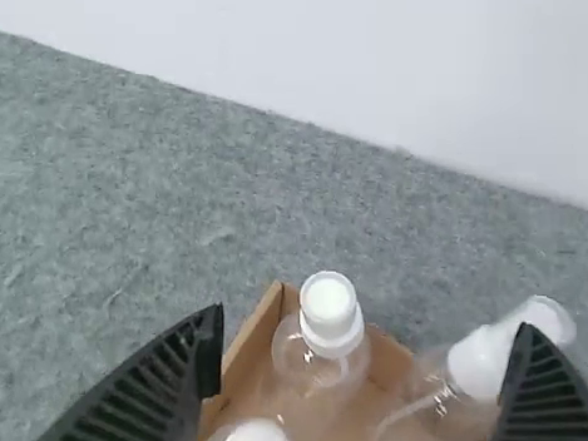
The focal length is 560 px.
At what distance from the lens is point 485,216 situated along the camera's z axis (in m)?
0.48

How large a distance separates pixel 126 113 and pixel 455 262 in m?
0.30

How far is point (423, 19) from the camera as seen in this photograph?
0.43 metres

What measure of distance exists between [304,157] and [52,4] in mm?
264

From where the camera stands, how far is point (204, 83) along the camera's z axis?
52.9 centimetres

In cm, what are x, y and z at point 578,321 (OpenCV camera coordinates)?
(21.5, 7.6, 43.2)

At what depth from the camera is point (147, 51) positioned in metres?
0.52

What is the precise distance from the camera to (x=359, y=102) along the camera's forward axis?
1.636ft

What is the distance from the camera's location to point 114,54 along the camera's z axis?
532mm

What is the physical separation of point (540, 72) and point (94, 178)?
351mm

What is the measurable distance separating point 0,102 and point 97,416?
0.45 m

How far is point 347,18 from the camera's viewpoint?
0.45m

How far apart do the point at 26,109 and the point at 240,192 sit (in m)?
0.20

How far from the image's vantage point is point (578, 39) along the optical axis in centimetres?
40.4

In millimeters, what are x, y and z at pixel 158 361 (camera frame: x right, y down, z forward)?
(-27, 29, 115)

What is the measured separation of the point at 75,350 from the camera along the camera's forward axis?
0.36 metres

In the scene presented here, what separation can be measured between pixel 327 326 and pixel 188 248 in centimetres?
18.6

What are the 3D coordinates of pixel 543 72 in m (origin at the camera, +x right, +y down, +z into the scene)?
(0.188, -0.112, 0.430)
